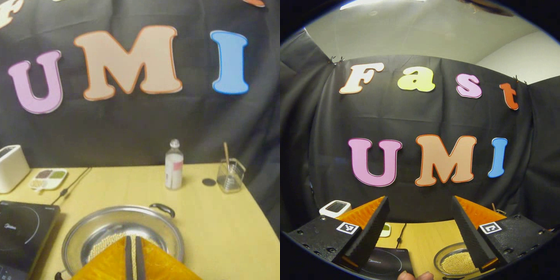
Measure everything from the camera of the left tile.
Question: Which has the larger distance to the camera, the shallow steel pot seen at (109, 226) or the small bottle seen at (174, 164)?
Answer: the small bottle

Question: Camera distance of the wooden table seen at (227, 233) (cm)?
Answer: 38.3 centimetres

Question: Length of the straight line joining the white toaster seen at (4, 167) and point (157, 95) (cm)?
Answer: 67.7 centimetres

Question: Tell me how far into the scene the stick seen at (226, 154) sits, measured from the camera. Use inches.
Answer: 23.4 inches

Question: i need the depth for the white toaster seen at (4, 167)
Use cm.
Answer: 56.5 centimetres

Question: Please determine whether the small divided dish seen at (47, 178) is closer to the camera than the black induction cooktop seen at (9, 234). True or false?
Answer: false

